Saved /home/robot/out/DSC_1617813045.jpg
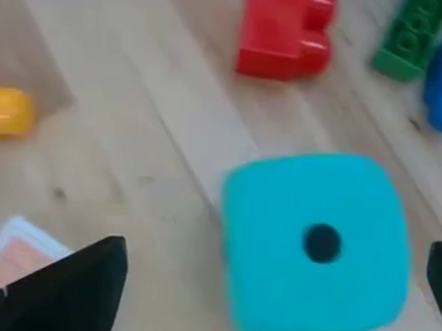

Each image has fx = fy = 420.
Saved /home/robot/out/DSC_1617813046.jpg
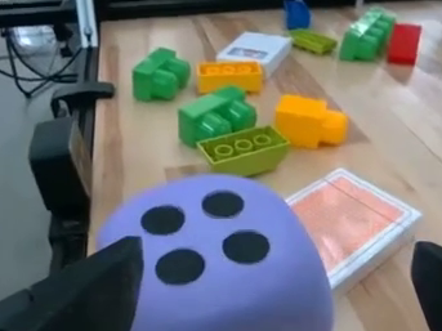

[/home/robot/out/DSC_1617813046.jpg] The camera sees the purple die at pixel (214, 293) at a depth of 0.136 m.
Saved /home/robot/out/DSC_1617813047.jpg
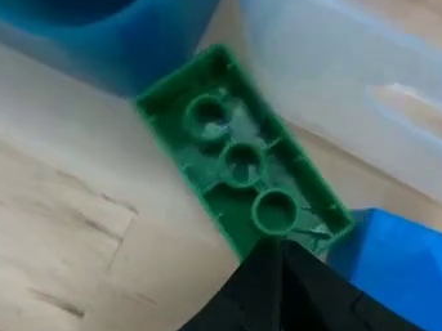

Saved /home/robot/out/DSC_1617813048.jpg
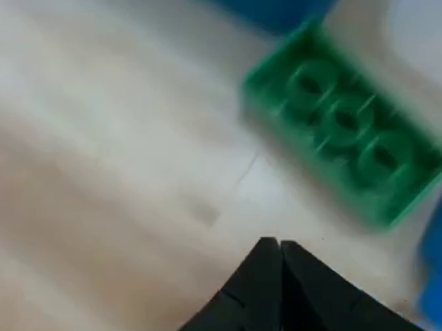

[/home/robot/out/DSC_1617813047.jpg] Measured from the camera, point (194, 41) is 0.136 m away.
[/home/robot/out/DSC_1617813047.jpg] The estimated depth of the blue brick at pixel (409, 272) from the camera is 0.100 m.
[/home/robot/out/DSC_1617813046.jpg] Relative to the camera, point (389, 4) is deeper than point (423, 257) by 0.614 m.
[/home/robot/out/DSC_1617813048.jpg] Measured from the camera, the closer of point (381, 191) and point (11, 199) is point (381, 191).
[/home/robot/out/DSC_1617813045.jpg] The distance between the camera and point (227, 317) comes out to 0.244 m.
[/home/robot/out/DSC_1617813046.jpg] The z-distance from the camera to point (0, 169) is 1.794 m.
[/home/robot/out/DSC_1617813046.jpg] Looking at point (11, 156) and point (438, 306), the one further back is point (11, 156).
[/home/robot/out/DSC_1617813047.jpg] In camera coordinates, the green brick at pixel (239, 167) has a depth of 0.121 m.
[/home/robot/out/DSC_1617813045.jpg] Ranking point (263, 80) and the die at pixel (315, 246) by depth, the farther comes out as point (263, 80).
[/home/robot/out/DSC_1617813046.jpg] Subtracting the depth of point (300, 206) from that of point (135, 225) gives -0.099 m.
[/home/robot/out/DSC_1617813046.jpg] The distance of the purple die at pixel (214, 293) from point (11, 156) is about 1.963 m.
